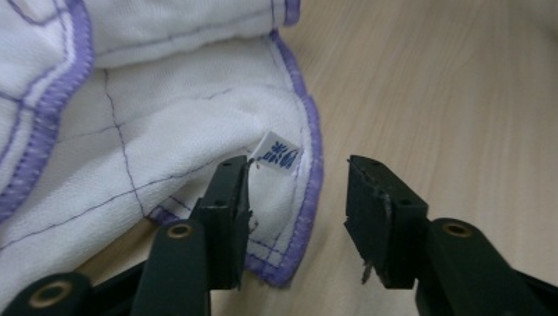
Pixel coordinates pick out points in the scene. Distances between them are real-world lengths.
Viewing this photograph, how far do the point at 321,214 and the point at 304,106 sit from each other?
0.167 feet

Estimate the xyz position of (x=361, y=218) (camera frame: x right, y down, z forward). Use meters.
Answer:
(0.022, 0.016, 0.081)

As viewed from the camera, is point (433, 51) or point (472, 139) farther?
point (433, 51)

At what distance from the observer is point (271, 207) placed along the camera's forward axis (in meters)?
0.12

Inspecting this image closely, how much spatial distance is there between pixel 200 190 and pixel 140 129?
0.132 ft

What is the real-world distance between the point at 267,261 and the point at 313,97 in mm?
84

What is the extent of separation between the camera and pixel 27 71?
9.1 centimetres

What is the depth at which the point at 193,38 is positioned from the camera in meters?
0.13

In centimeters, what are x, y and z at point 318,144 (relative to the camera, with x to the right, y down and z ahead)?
(1.8, -0.6, 13.4)

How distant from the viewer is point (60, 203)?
0.313 ft

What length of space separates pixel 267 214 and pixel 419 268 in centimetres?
5.9

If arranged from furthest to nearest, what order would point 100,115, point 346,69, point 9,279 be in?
point 346,69
point 100,115
point 9,279

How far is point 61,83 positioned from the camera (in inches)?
3.60

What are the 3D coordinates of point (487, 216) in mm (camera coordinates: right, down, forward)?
(92, 26, 133)

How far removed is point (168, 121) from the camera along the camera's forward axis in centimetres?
12.1

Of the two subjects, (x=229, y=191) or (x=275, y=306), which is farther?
(x=275, y=306)

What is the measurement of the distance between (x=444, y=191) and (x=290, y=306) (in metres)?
0.09

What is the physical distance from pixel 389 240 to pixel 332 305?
54 millimetres

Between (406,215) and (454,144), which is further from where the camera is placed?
(454,144)

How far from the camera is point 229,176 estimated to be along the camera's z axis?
0.08 metres

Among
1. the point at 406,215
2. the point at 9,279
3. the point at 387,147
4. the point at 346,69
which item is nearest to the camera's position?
the point at 406,215

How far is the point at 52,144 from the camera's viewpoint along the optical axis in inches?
3.68

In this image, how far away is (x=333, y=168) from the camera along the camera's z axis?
0.14 meters
